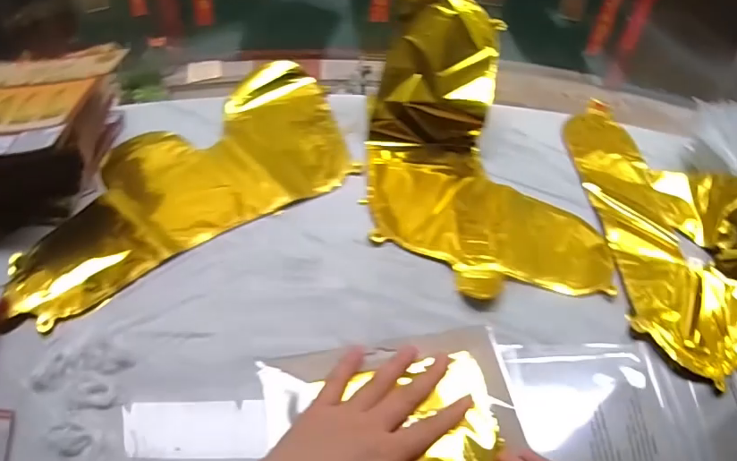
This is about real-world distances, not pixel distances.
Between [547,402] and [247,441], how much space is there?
244mm

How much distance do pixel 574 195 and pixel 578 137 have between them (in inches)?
4.54

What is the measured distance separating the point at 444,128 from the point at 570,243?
188 millimetres

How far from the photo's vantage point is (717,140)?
1.951 feet

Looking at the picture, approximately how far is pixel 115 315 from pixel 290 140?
0.267 m

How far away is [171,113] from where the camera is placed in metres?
0.636

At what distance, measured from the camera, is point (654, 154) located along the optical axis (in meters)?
0.733

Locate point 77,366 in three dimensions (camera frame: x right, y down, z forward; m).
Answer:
(-0.244, 0.101, 0.405)

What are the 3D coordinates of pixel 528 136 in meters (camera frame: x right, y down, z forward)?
(0.194, -0.123, 0.660)

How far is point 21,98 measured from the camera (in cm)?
48.8

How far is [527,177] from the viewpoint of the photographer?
598 mm

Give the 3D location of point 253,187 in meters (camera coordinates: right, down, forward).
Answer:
(-0.114, -0.046, 0.550)

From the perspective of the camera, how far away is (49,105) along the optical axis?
470mm

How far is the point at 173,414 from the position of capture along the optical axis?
386 mm

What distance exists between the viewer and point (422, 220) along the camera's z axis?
0.538m

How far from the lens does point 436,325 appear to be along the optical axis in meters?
0.463
